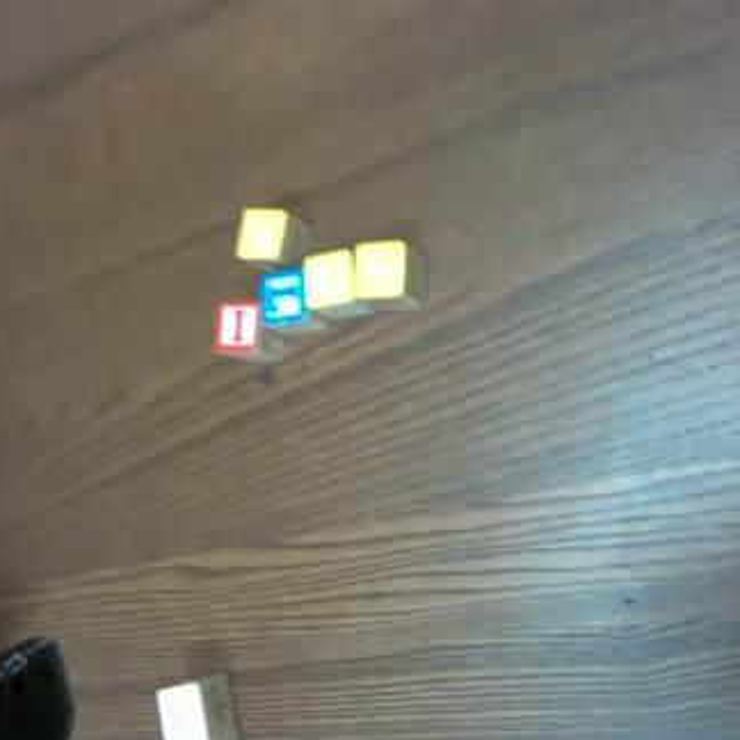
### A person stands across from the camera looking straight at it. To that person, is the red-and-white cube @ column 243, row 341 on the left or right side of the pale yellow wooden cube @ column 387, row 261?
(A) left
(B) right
(B)

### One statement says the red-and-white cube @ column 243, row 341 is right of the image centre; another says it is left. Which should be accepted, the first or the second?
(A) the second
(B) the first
(A)

